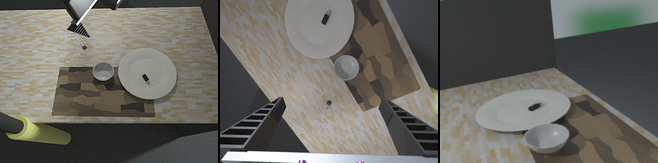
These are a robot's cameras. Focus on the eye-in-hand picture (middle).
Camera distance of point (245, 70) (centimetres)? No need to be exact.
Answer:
127 centimetres
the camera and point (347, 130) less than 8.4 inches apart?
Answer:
no
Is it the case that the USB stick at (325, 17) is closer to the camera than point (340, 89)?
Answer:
yes
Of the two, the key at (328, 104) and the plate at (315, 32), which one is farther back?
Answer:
the key
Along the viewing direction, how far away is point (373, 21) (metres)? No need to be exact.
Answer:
0.34 metres
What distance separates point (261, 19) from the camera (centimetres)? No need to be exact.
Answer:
42 centimetres
